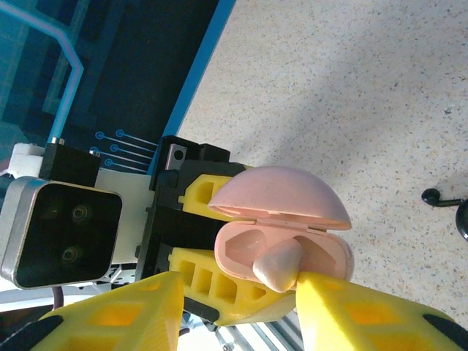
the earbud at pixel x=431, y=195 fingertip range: 0.261 metres
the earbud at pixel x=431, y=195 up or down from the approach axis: down
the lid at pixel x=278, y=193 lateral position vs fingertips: right: 0.013 metres
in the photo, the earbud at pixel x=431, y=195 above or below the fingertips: above
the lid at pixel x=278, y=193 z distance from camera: 0.095 metres
